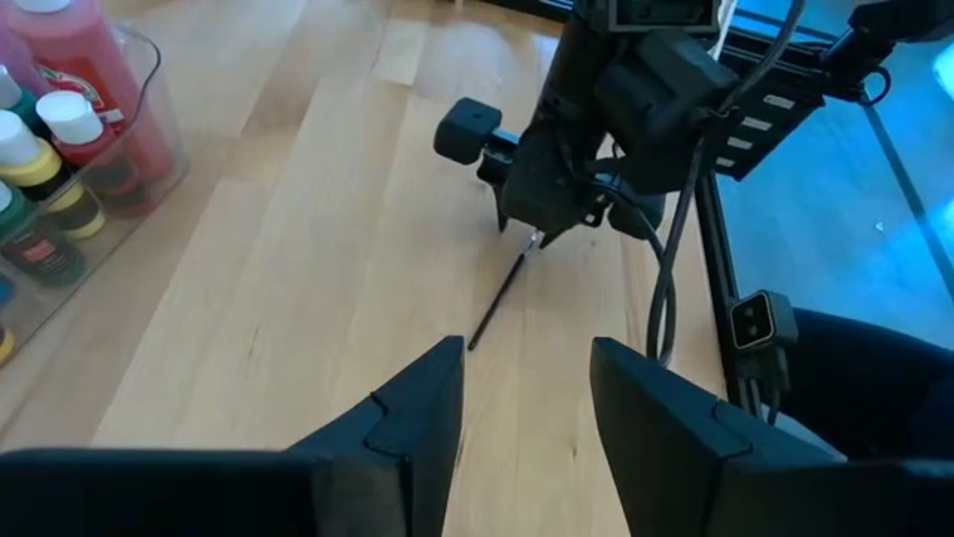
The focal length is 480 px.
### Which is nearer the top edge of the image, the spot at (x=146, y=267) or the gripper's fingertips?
The spot at (x=146, y=267).

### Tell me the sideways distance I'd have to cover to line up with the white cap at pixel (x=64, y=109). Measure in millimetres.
275 millimetres left.

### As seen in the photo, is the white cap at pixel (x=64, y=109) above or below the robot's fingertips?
Above.

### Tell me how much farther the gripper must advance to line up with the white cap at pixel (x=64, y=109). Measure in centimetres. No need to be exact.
22 centimetres.

